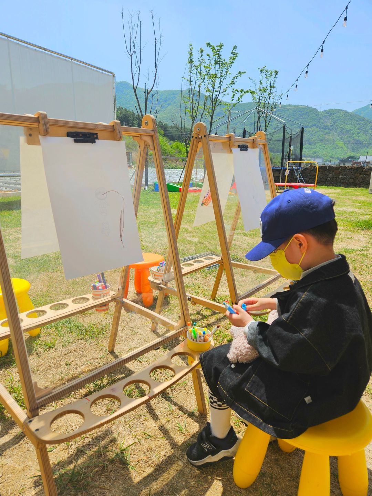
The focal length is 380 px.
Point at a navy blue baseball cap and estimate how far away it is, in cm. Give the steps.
Position in the image: (290, 218)
Opposite edges: (245, 255), (324, 195)
Span in the image = sqrt((324 - 245)^2 + (255 - 195)^2) = 99 px
Physical span: about 25.3 cm
Depth = focal length * physical span / span in the image = 380 * 25.3 / 99 = 97.1 cm
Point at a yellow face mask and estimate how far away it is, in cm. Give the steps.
Position in the image: (286, 264)
Opposite edges: (273, 252), (299, 278)
Span in the image = sqrt((299 - 273)^2 + (278 - 252)^2) = 37 px
Physical span: about 9.9 cm
Depth = focal length * physical span / span in the image = 380 * 9.9 / 37 = 101.7 cm
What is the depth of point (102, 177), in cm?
118.4
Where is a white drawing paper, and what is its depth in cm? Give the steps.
Position in the image: (91, 205)
Opposite edges: (72, 138), (106, 269)
Span in the image = sqrt((106 - 72)^2 + (269 - 138)^2) = 135 px
Physical span: about 41.2 cm
Depth = focal length * physical span / span in the image = 380 * 41.2 / 135 = 116.0 cm
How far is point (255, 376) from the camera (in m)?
0.98
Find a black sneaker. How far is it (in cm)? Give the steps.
Position in the image: (212, 447)
Opposite edges: (186, 455), (240, 439)
Span in the image = sqrt((240 - 186)^2 + (455 - 439)^2) = 56 px
Physical span: about 17.5 cm
Depth = focal length * physical span / span in the image = 380 * 17.5 / 56 = 118.8 cm
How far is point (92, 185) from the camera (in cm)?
115.3
